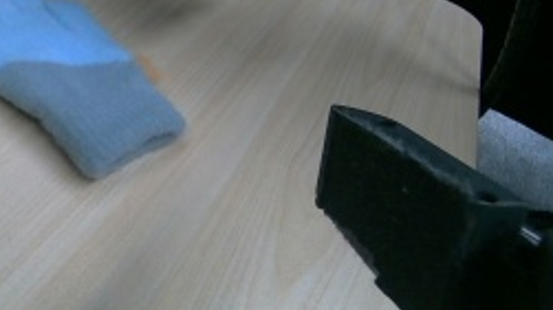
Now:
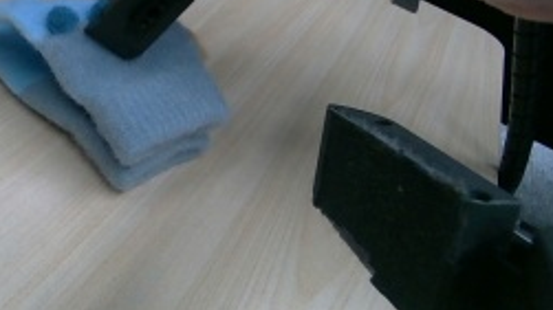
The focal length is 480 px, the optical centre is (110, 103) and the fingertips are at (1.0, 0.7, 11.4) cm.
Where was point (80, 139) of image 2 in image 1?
[48, 126]
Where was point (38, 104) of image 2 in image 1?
[4, 90]
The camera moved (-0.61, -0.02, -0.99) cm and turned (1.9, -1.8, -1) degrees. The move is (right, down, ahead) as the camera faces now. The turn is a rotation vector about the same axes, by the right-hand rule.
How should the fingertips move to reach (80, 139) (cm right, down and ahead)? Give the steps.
Same point in image 1: (48, 126)
Lens distortion: small
With the camera's turn undone = (48, 126) rotated by (-1.9, 1.8, 1) degrees = (63, 141)
Parallax in x = 63 - 80 = -17 px
Pixels from centre = 63 - 110 = -47 px
Depth = (focal length * move right - pixels from centre * move ahead) / parallax = (480 * (-0.61) - (-47) * (-0.99)) / (-17) = (-292.8 - 46.53) / (-17) = -339.33 / (-17) = 20.0 cm
Right of the camera = (x - centre x) * depth / focal length = (80 - 110) * 20.0 / 480 = -1.2 cm
Down from the camera = (y - centre y) * depth / focal length = (139 - 103) * 20.0 / 480 = 1.5 cm
Offset = (right, down, depth) - fingertips = (-1.2, 1.5, 20.0) - (1.0, 0.7, 11.4) = (-2.2, 0.8, 8.6) cm
Would the fingertips close on that exact spot? no
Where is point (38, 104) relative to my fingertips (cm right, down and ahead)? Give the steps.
Same point in image 1: (4, 90)
Lens distortion: small
With the camera's turn undone = (4, 90) rotated by (-1.9, 1.8, 1) degrees = (20, 104)
Parallax in x = 20 - 38 = -18 px
Pixels from centre = 20 - 110 = -90 px
Depth = (focal length * move right - pixels from centre * move ahead) / parallax = (480 * (-0.61) - (-90) * (-0.99)) / (-18) = (-292.8 - 89.1) / (-18) = -381.9 / (-18) = 21.2 cm
Right of the camera = (x - centre x) * depth / focal length = (38 - 110) * 21.2 / 480 = -3.2 cm
Down from the camera = (y - centre y) * depth / focal length = (104 - 103) * 21.2 / 480 = 0.0 cm
Offset = (right, down, depth) - fingertips = (-3.2, 0.0, 21.2) - (1.0, 0.7, 11.4) = (-4.2, -0.7, 9.8) cm
Would the fingertips close on that exact spot? no
